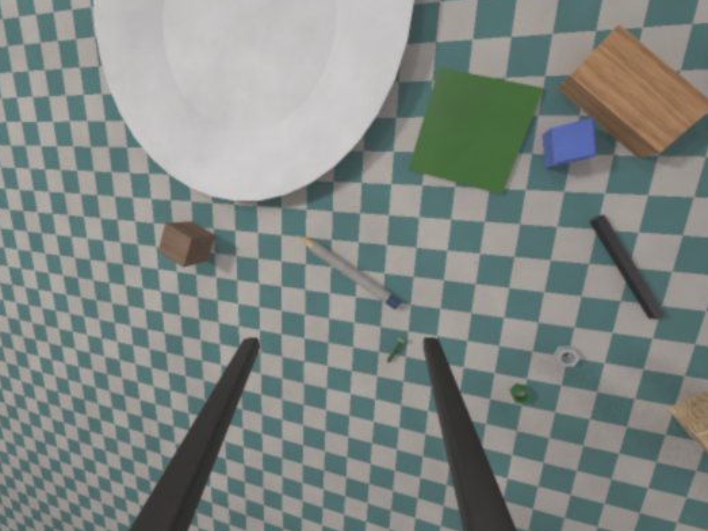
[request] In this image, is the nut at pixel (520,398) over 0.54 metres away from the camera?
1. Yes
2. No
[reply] 2
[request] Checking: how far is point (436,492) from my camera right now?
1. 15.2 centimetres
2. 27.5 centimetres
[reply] 2
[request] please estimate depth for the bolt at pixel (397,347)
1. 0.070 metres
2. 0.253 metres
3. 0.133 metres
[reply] 2
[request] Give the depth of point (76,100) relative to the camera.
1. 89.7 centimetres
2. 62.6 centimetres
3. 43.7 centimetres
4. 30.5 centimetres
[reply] 4
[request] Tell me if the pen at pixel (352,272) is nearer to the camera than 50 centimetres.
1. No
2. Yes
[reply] 2
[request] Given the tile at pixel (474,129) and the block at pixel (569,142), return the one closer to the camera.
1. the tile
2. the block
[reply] 2
